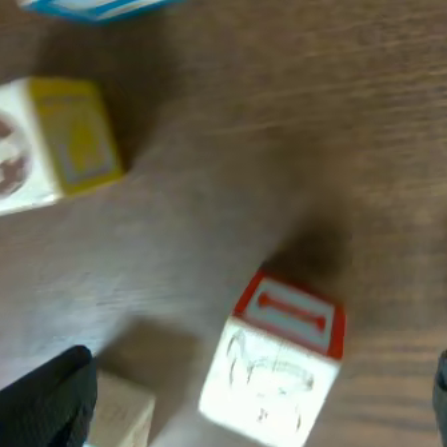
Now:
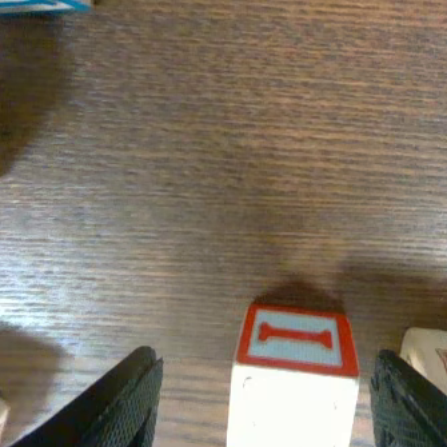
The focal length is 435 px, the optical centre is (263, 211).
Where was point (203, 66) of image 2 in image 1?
[303, 26]
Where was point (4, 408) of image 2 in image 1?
[151, 398]
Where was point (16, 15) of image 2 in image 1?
[125, 16]
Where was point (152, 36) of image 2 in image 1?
[249, 9]
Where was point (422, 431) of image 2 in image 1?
on the gripper
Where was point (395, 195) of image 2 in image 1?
out of view
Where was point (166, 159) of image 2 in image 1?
[277, 128]
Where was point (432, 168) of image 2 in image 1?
out of view
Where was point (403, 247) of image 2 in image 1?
out of view
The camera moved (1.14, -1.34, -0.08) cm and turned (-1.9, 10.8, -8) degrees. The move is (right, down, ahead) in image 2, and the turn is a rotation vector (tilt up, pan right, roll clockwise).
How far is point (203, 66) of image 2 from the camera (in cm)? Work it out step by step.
Match in image 1: (303, 26)
Lens distortion: small
With the camera's turn undone = (303, 26) rotated by (1.9, -10.8, 8) degrees = (248, 11)
Disparity in y = 11 - 66 = -55 px
Pixels from centre = 11 - 211 = -200 px
Depth = (focal length * move down - pixels from centre * move ahead) / disparity = (435 * (-1.34) - (-200) * (-0.08)) / (-55) = (-582.9 - 16) / (-55) = -598.9 / (-55) = 10.9 cm
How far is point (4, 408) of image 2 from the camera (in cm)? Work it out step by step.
Match in image 1: (151, 398)
Lens distortion: small
With the camera's turn undone = (151, 398) rotated by (1.9, -10.8, 8) degrees = (34, 370)
Disparity in y = 370 - 408 = -38 px
Pixels from centre = 370 - 211 = 159 px
Depth = (focal length * move down - pixels from centre * move ahead) / disparity = (435 * (-1.34) - 159 * (-0.08)) / (-38) = (-582.9 - (-12.72)) / (-38) = -570.18 / (-38) = 15.0 cm
